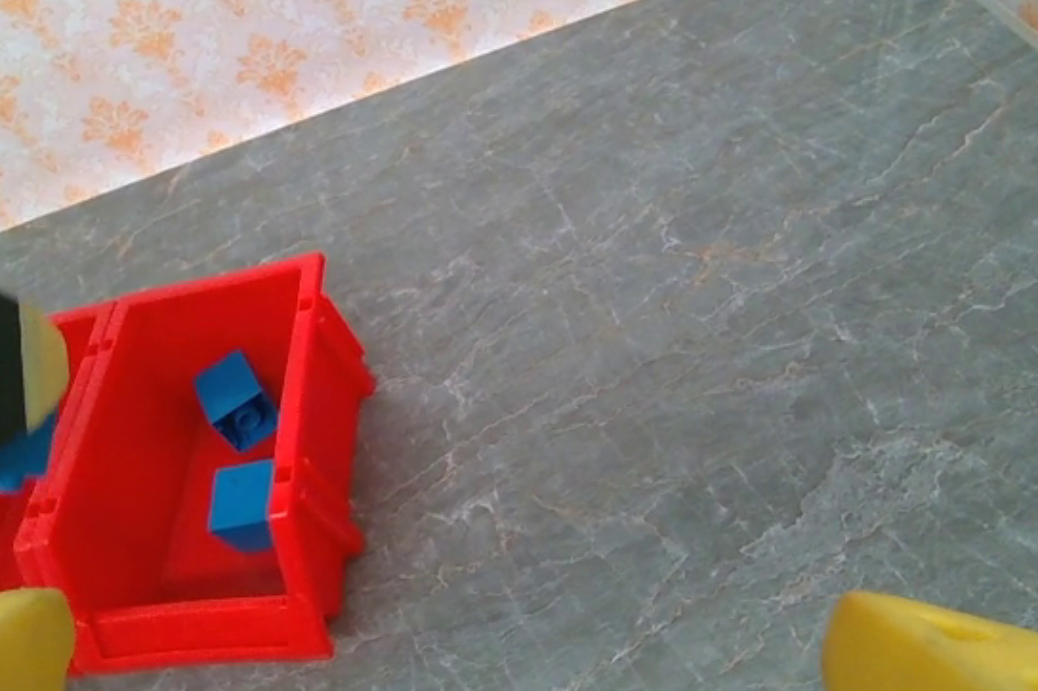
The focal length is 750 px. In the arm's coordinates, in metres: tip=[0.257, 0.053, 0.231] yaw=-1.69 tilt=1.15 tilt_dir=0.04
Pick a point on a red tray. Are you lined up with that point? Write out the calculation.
Red tray: at (111, 529)
Going straight down, the gripper lands: below the picture
Gap right in the picture: about -0.227 m
Gap up in the picture: about 0.118 m
Picture right, in the arm's axes = (cos(yaw), sin(yaw)) = (cos(-1.69), sin(-1.69)) = (-0.119, -0.993)
Picture up, in the arm's axes = (-sin(yaw), cos(yaw)) = (0.993, -0.119)
Move = gap right * picture right + gap up * picture up = -0.227 * (-0.119, -0.993) + 0.118 * (0.993, -0.119) = (0.144, 0.211) m
Goal = tip + move = (0.257, 0.053) + (0.144, 0.211) = (0.401, 0.264) m
Distance to move = sqrt(0.144^2 + 0.211^2) = 0.255 m
Lined up (within 0.02 m)? 0.255 >= 0.02, so no
